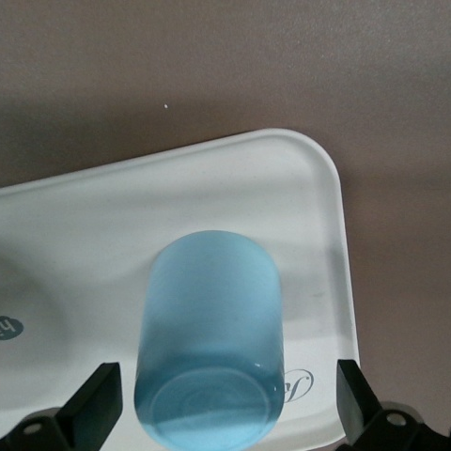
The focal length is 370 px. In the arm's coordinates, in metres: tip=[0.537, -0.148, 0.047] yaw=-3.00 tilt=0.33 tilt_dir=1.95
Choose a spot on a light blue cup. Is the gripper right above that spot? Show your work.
Light blue cup: pixel (209, 390)
Spot straight below the gripper: (230, 367)
Error right in the picture ≈ -0.007 m
Error up in the picture ≈ 0.020 m (measured parallel to the ground, though from here the point appears below the landing spot)
Picture right, in the arm's axes = (cos(yaw), sin(yaw)) = (cos(-3.00), sin(-3.00)) = (-0.990, -0.141)
Picture up, in the arm's axes = (-sin(yaw), cos(yaw)) = (0.141, -0.990)
Move = error right × picture right + error up × picture up = -0.007 × (-0.990, -0.141) + 0.020 × (0.141, -0.990) = (0.010, -0.019) m
Target = tip + move = (0.537, -0.148) + (0.010, -0.019) = (0.547, -0.167) m
Length of the move = √(0.010² + (-0.019)²) = 0.021 m
Lined up (within 0.02 m)? 0.021 ≥ 0.02, so no
